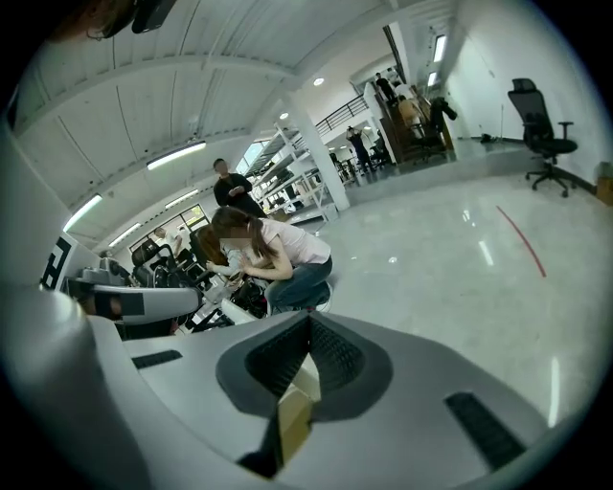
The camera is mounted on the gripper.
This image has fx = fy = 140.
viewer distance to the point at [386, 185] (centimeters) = 210.8
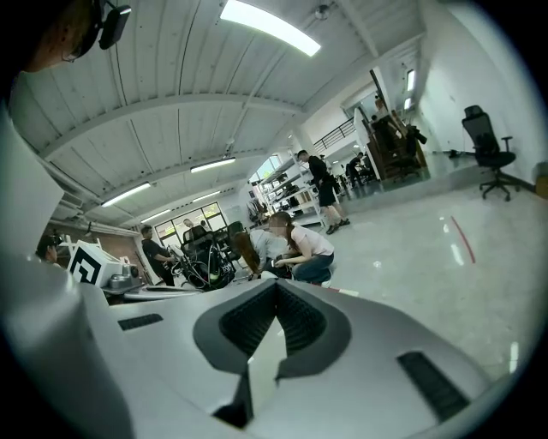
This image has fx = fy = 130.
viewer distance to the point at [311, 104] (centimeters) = 234.3
